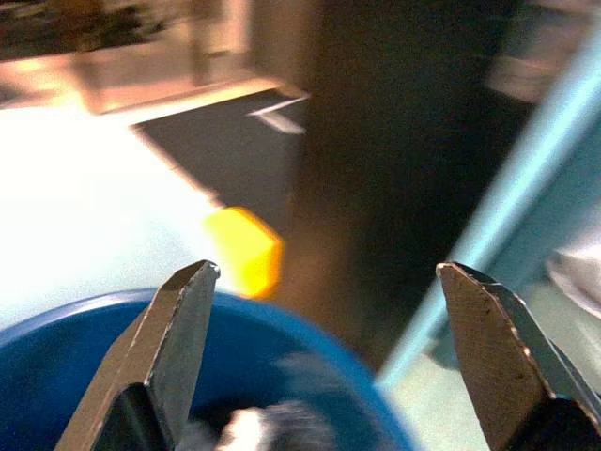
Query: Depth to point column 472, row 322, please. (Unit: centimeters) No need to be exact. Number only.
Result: 9
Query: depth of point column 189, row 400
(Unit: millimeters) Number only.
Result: 84
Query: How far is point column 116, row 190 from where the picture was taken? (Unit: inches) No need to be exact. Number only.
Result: 13
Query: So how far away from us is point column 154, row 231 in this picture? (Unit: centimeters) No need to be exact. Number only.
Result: 36
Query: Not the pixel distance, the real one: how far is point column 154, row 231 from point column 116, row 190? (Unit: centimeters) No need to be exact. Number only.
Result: 5
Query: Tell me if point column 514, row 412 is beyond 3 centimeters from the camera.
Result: yes
